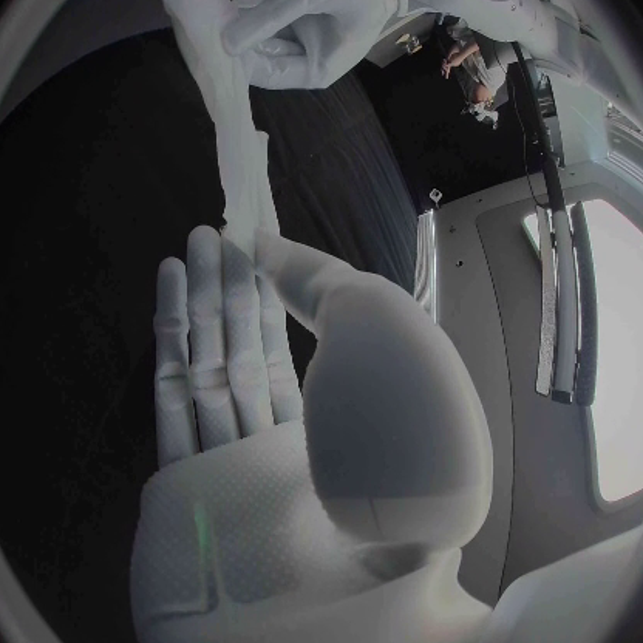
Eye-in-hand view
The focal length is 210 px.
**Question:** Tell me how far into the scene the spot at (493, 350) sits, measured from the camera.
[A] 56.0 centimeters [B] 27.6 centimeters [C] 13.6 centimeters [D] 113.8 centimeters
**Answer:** [D]

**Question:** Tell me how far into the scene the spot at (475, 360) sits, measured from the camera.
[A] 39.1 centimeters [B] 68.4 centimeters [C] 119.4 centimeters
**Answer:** [C]

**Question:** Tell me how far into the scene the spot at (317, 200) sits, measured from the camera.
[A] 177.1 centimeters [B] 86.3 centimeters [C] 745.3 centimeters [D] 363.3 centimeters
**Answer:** [B]

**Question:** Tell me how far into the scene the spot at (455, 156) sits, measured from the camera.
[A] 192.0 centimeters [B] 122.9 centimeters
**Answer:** [A]

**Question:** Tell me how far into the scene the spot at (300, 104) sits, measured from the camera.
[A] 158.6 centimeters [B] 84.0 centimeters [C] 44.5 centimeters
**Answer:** [B]

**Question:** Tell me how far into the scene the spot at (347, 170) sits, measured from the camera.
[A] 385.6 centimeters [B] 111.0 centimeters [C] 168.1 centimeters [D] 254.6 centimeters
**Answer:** [B]

